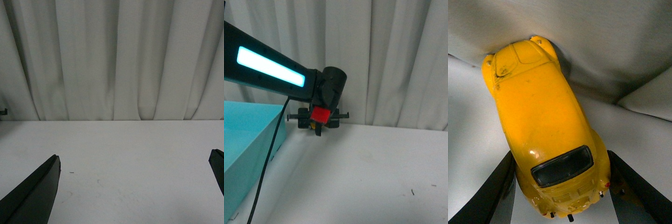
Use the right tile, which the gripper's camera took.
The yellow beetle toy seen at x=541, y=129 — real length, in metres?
The physical length of the yellow beetle toy seen at x=541, y=129 comes to roughly 0.083 m.
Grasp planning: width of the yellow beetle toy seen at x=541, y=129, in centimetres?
The breadth of the yellow beetle toy seen at x=541, y=129 is about 3.3 cm.
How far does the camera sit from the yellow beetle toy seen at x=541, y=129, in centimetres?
From where the picture was taken, the yellow beetle toy seen at x=541, y=129 is about 7.5 cm away.
